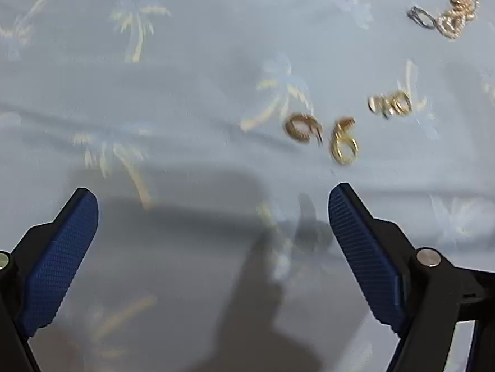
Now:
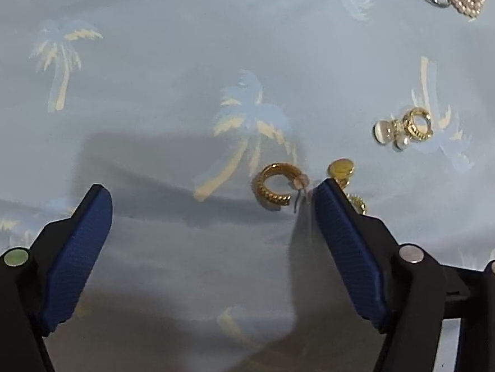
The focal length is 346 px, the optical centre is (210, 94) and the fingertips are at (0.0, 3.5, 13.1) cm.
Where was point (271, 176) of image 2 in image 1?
[295, 122]
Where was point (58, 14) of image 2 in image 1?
out of view
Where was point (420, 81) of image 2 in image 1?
[404, 76]
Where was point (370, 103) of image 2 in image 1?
[366, 84]
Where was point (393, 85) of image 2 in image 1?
[383, 75]
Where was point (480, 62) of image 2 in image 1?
[453, 70]
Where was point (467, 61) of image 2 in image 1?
[443, 68]
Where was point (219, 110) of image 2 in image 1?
[259, 74]
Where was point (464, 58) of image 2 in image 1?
[441, 65]
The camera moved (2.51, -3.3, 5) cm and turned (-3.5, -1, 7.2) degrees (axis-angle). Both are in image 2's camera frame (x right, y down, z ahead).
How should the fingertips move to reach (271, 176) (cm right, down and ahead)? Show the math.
Same point in image 1: (295, 122)
Lens distortion: small
Without the rotation = (295, 122) rotated by (3.5, 1, -7.2) degrees = (303, 90)
Shift in y = 90 - 176 = -86 px
Pixels from centre = 90 - 94 = -4 px
Depth = (focal length * move down - pixels from centre * move ahead) / shift = (346 * (-3.3) - (-4) * 5) / (-86) = (-1141.8 - (-20)) / (-86) = -1121.8 / (-86) = 13.0 cm
Right of the camera ~ 2.4 cm
Down from the camera ~ 3.2 cm
From the fingertips = (right, down, depth) - fingertips = (2.4, 3.2, 13.0) - (0.0, 3.5, 13.1) = (2.4, -0.3, -0.1) cm
Between the fingers? maybe
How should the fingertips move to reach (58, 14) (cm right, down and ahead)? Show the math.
Same point in image 1: out of view, so can't triangulate
Depth ~ 18.1 cm
Right of the camera ~ -8.7 cm
Down from the camera ~ -4.6 cm
From the fingertips = (right, down, depth) - fingertips = (-8.7, -4.6, 18.1) - (0.0, 3.5, 13.1) = (-8.7, -8.1, 5.0) cm
Between the fingers? no
